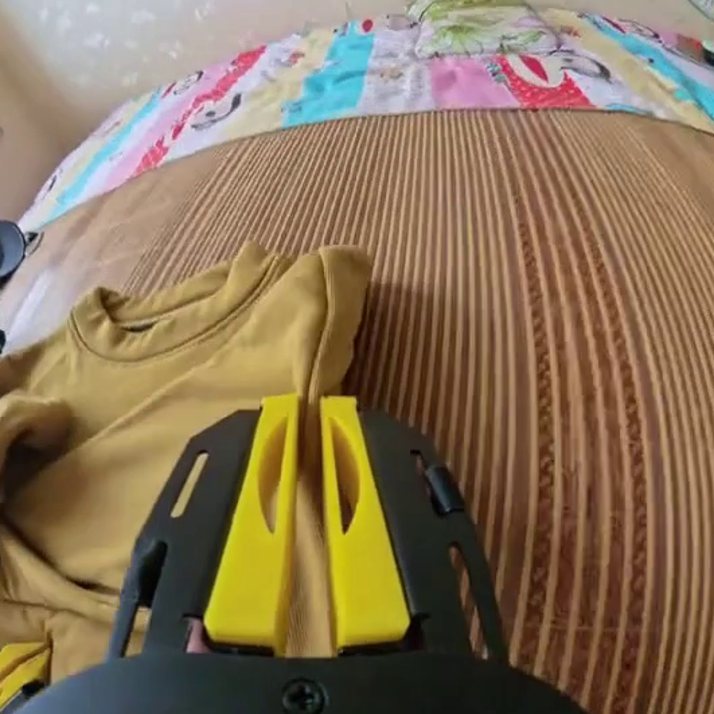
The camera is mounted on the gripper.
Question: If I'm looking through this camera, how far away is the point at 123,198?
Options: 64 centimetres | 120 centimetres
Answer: 64 centimetres

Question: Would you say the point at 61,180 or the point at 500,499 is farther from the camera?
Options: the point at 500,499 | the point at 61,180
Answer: the point at 61,180

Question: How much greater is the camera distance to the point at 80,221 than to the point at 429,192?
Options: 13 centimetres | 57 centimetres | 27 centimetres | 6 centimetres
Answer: 27 centimetres

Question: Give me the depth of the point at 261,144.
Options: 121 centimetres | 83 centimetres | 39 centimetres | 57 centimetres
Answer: 57 centimetres

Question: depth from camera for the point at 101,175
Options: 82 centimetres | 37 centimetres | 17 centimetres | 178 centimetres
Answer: 82 centimetres

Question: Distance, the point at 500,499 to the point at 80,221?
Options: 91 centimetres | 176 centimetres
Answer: 91 centimetres

